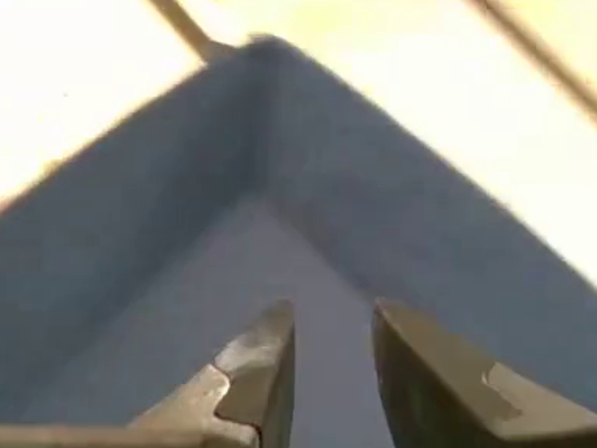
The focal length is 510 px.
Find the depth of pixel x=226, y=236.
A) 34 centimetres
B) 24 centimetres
A
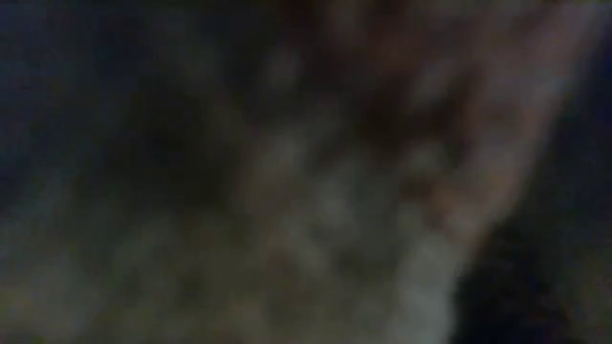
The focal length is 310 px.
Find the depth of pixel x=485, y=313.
3 centimetres
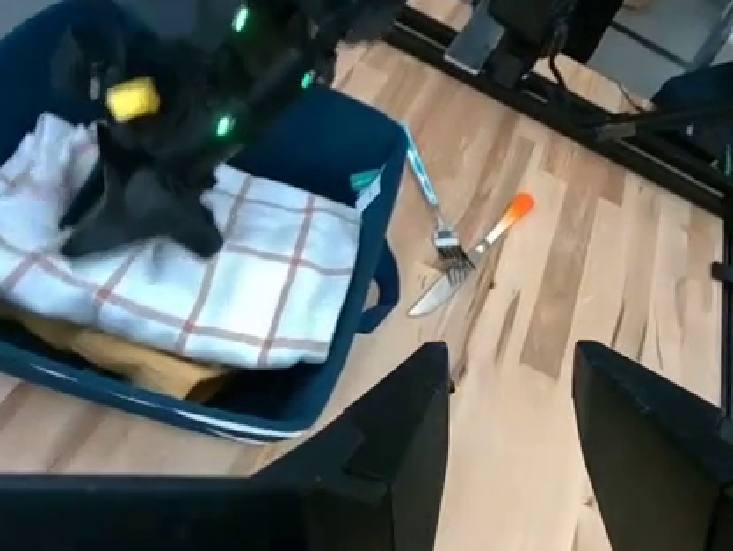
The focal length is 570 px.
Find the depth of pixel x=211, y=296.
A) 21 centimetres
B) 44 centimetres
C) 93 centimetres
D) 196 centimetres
B
